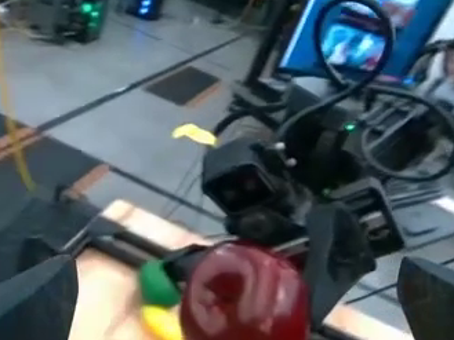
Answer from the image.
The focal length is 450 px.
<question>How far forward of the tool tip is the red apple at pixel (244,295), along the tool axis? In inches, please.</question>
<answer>Close to 4.2 in.</answer>
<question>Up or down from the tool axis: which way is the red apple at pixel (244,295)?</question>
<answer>It's down in the gripper's frame.</answer>
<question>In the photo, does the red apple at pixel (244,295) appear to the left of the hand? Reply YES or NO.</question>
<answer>NO</answer>
